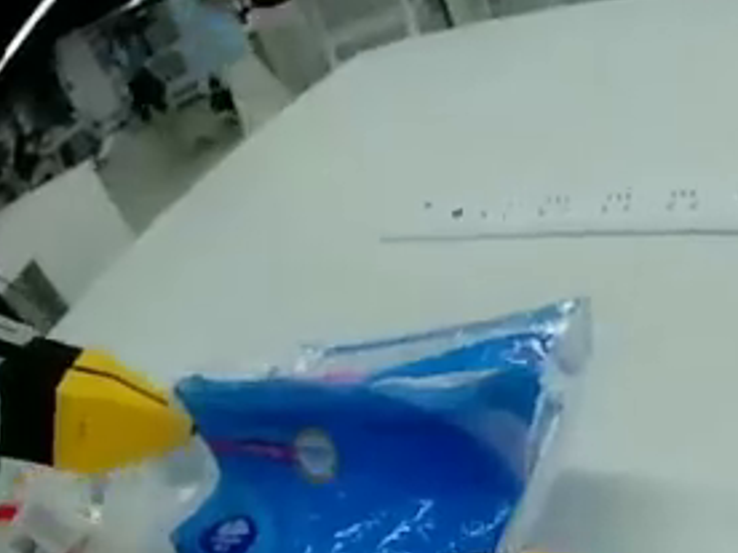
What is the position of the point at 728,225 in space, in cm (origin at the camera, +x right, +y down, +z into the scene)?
(19.2, -3.0, 25.9)

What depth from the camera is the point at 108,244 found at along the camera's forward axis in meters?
1.96

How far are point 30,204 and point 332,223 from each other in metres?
1.84

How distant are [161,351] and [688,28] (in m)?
0.63

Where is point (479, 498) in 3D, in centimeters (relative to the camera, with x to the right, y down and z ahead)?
(2.6, 5.5, 13.0)

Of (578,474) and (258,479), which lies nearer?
(258,479)

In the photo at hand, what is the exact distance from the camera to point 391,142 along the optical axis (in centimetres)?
56.0

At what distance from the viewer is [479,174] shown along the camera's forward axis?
423 mm

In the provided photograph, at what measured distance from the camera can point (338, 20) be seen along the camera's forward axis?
2751 mm

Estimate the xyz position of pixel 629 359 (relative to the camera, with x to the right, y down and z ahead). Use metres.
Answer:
(0.114, 0.036, 0.227)

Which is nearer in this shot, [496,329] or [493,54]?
[496,329]

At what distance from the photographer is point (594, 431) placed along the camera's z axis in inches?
8.21

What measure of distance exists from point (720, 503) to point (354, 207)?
14.66 inches

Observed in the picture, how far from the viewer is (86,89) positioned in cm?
477.5

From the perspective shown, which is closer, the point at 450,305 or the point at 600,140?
the point at 450,305

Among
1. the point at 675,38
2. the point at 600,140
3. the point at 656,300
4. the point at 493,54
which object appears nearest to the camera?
the point at 656,300

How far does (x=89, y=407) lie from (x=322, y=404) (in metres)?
0.07

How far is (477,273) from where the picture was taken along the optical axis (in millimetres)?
327

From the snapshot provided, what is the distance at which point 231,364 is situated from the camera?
0.37 meters

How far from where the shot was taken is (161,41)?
4.77 m

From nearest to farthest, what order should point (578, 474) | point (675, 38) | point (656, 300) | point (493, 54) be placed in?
point (578, 474) < point (656, 300) < point (675, 38) < point (493, 54)

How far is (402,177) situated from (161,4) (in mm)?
5467

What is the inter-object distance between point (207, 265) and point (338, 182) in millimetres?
148
